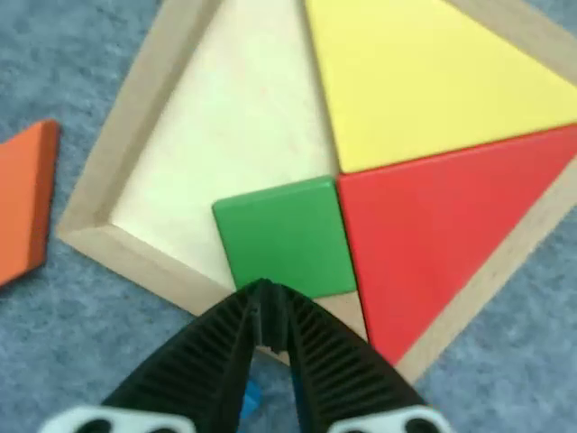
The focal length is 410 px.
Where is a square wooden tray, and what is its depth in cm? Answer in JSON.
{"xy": [122, 149], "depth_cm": 11.5}
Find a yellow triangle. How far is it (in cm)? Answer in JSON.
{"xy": [423, 78], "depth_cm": 10.3}
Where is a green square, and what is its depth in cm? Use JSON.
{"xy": [286, 236], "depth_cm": 11.6}
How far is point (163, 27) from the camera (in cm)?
10.7
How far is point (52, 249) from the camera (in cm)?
13.3
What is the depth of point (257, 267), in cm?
12.0
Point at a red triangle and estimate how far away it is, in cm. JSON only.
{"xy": [442, 225], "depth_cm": 11.2}
